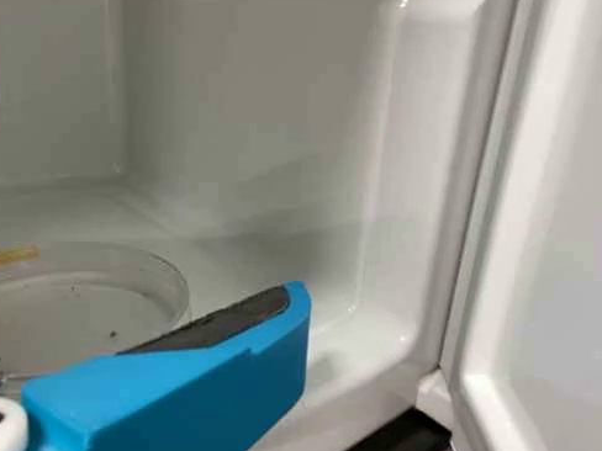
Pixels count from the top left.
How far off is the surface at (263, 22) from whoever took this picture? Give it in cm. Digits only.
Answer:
24.2
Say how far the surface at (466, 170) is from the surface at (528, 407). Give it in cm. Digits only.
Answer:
7.6
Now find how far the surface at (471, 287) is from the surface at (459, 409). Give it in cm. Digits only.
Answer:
4.3
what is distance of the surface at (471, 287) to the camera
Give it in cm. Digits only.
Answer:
18.9
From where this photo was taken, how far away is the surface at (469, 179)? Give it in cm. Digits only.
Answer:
18.9
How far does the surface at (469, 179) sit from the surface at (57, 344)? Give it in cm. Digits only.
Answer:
14.6
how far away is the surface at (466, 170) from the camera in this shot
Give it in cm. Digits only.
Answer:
18.8
